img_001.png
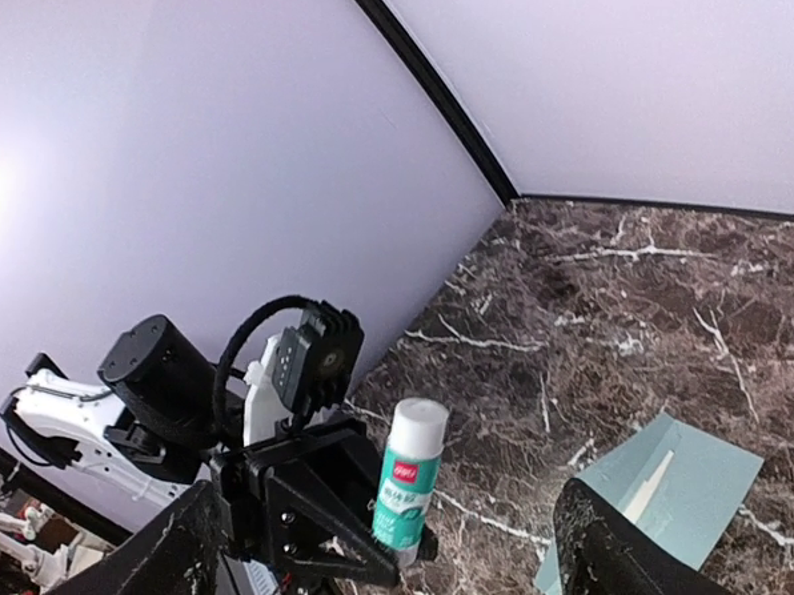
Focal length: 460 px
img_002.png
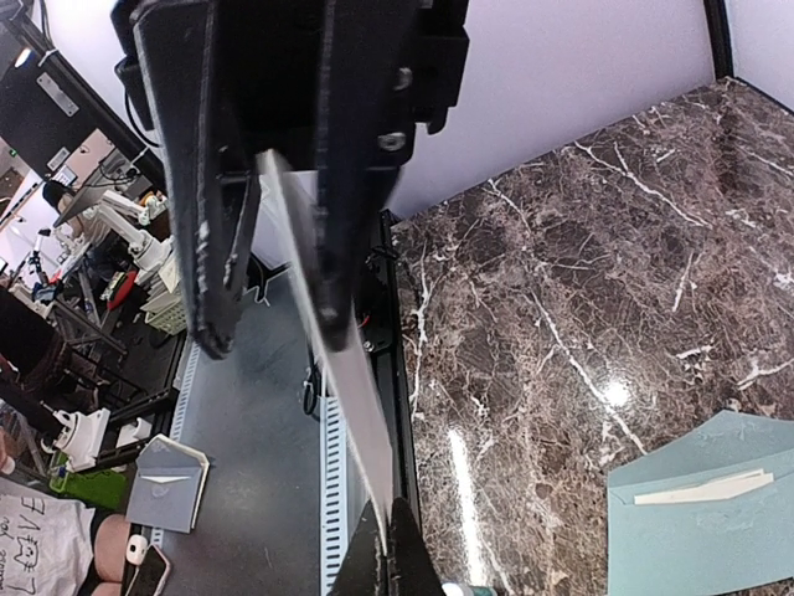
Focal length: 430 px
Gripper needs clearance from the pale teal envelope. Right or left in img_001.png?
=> left
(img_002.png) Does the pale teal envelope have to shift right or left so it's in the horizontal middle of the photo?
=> left
